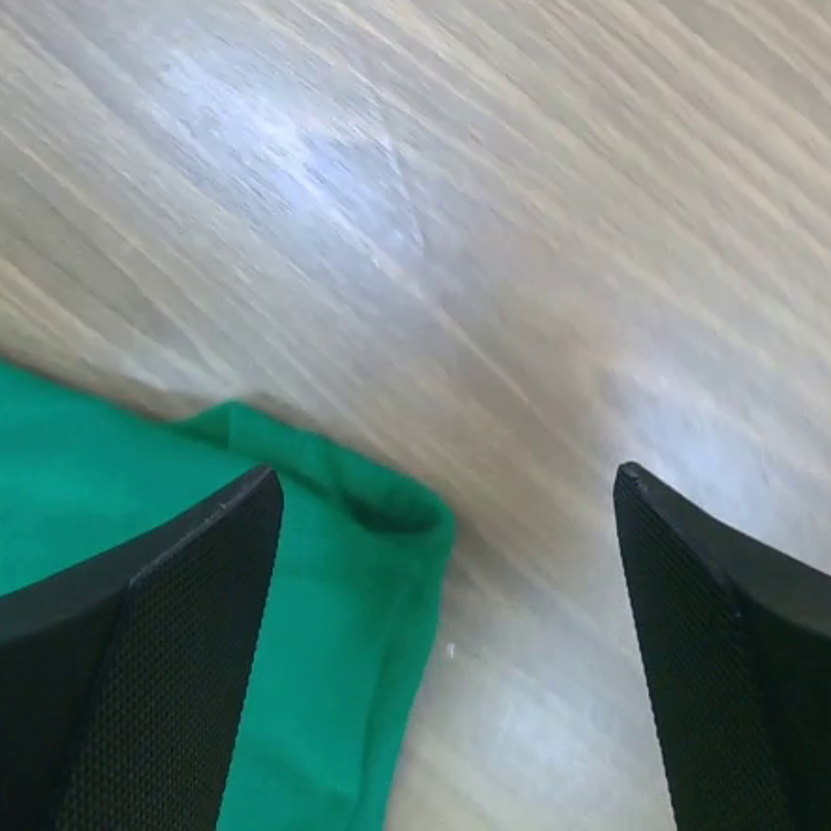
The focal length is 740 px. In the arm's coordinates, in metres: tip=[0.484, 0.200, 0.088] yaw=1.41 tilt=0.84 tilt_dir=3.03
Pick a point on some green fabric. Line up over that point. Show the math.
Green fabric: at (6, 474)
Spot straight below the gripper: (465, 443)
Offset right in the image ≈ -0.127 m
Offset up in the image ≈ -0.005 m
Image right, in the arm's axes = (cos(yaw), sin(yaw)) = (cos(1.41), sin(1.41)) = (0.160, 0.987)
Image up, in the arm's axes = (-sin(yaw), cos(yaw)) = (-0.987, 0.160)
Move = offset right × image right + offset up × image up = -0.127 × (0.160, 0.987) + (-0.005) × (-0.987, 0.160) = (-0.015, -0.126) m
New position = tip + move = (0.484, 0.200) + (-0.015, -0.126) = (0.469, 0.074) m
Length of the move = √((-0.015)² + (-0.126)²) = 0.127 m
Lined up to begin with (within 0.02 m)? 0.127 ≥ 0.02, so no
